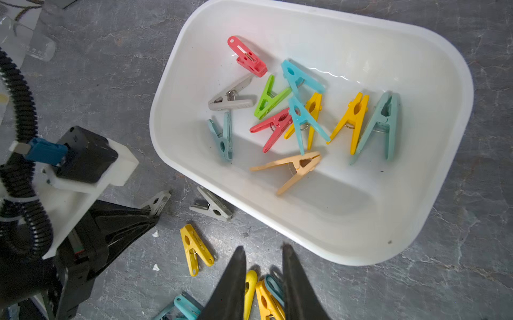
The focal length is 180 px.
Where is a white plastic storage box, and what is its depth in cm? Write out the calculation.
Position in the image: (347, 246)
Edges: (168, 61), (447, 172)
Apparent size = √((447 − 168)² + (172 − 61)²) = 300 px
Physical size ≈ 24.3 cm
Distance = focal length × physical size ÷ apparent size = 180 × 24.3 ÷ 300 = 14.6 cm
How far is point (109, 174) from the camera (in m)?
0.149
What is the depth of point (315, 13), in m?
0.144
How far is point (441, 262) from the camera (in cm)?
15.7
